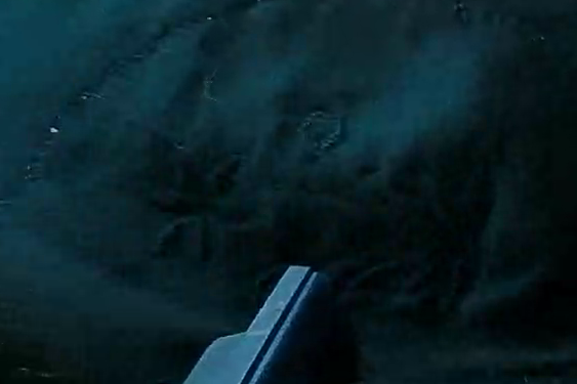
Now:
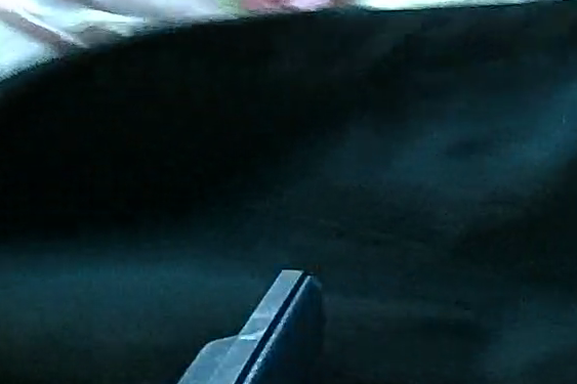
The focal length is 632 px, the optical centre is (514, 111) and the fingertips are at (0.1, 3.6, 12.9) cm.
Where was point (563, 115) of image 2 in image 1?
[451, 74]
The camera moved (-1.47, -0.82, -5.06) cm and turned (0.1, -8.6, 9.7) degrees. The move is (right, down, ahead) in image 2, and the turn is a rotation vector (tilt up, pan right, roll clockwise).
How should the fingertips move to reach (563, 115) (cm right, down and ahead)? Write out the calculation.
In image 1: (451, 74)
Lens distortion: small
With the camera's turn undone = (451, 74) rotated by (-0.1, 8.6, -9.7) degrees = (540, 78)
Shift in y = 78 − 115 = -37 px
Pixels from centre = 78 − 111 = -33 px
Depth = (focal length × move down − pixels from centre × move ahead) ÷ shift = (632 × (-0.82) − (-33) × (-5.06)) ÷ (-37) = (-518.24 − 166.98) ÷ (-37) = -685.22 ÷ (-37) = 18.5 cm
Right of the camera = (x − centre x) × depth ÷ focal length = (563 − 514) × 18.5 ÷ 632 = 1.4 cm
Down from the camera = (y − centre y) × depth ÷ focal length = (115 − 111) × 18.5 ÷ 632 = 0.1 cm
From the fingertips = (right, down, depth) − fingertips = (1.4, 0.1, 18.5) − (0.1, 3.6, 12.9) = (1.3, -3.5, 5.6) cm
Would the fingertips close on that exact spot? no
